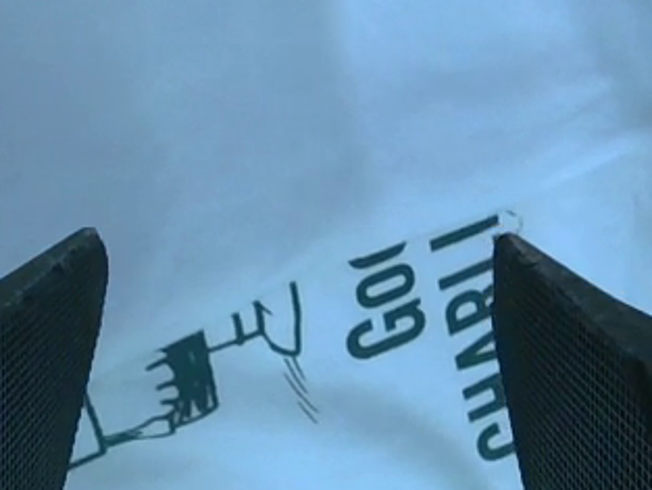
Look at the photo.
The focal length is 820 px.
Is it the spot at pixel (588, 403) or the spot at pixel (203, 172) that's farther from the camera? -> The spot at pixel (203, 172)
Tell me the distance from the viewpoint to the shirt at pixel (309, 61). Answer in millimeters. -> 248 mm
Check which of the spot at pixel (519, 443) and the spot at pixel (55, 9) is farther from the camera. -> The spot at pixel (55, 9)
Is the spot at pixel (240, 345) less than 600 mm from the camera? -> Yep
